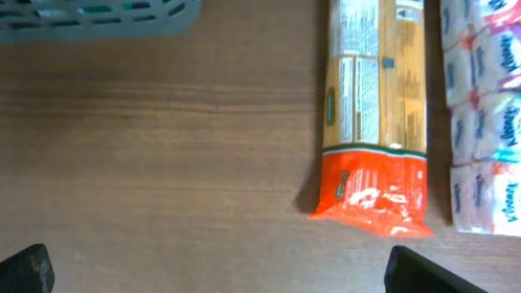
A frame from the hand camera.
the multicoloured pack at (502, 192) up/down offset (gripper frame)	Down by 63 millimetres.
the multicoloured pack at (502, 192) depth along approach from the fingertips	131 millimetres.
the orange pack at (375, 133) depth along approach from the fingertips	178 millimetres.
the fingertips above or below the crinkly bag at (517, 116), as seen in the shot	Below.
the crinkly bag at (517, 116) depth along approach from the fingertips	156 millimetres.
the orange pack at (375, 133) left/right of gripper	Right.
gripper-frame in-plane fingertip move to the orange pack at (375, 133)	Right by 123 millimetres, then down by 38 millimetres.
